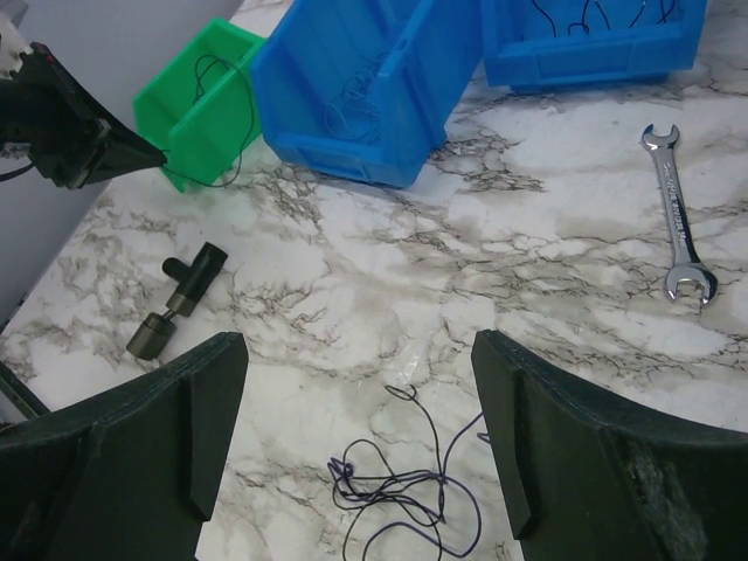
Forward distance along the gripper's pointing direction, fingertips to the blue bin at (x=359, y=81) (inches)?
=> Approx. 16.0 in.
How far am I from the green bin at (x=203, y=125), measured at the fingertips (inches)?
=> Approx. 16.6 in.
How far must you still advance to be level with the silver wrench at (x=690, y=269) (inches)?
=> Approx. 4.6 in.
Is the silver wrench on the left or right of the gripper as seen in the photo?
=> Right.
